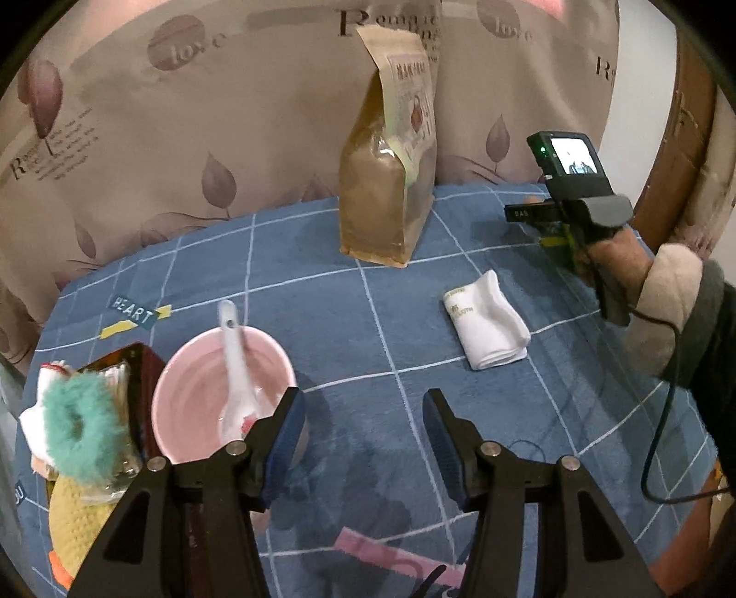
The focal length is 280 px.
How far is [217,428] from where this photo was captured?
17.6 cm

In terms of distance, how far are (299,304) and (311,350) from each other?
54 millimetres

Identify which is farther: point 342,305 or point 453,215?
point 453,215

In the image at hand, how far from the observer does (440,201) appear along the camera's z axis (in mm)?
378

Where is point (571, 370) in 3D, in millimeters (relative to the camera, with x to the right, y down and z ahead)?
(198, 50, 211)

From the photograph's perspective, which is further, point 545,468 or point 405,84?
point 405,84

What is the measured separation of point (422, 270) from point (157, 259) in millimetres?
368

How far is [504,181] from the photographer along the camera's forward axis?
42.9 cm

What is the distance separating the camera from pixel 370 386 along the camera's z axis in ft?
0.70

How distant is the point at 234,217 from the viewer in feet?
1.24

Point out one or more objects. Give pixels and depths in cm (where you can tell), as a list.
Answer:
- pink bowl (197, 396): 16.4 cm
- dark box (133, 364): 18.2 cm
- tall brown paper bag (386, 183): 22.4 cm
- teal fluffy scrunchie (85, 428)
- white spoon (235, 368): 16.6 cm
- folded white towel (488, 329): 21.7 cm

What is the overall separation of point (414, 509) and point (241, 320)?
22.3cm

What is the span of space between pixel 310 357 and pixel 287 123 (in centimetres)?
29.3

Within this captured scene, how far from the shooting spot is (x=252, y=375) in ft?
0.56

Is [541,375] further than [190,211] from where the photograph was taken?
No

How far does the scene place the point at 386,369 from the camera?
0.736 feet

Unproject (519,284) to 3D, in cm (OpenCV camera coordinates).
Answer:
(17.3, -3.7, 27.8)

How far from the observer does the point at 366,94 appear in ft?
0.52
